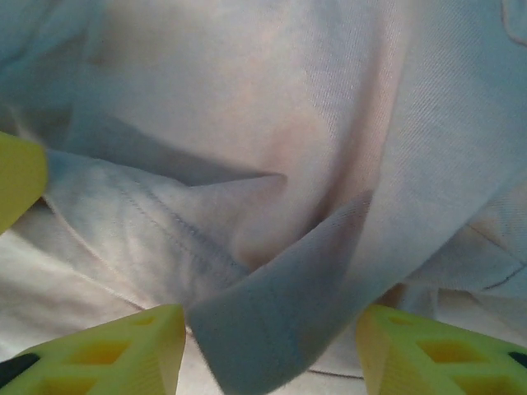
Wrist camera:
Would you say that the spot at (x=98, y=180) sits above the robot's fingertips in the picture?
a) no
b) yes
b) yes
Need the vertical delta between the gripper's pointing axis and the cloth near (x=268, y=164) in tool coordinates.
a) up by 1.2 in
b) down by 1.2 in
a) up by 1.2 in
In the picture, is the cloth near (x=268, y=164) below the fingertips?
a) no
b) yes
a) no
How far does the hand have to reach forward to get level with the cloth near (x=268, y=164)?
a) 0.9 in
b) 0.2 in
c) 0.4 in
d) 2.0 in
d) 2.0 in
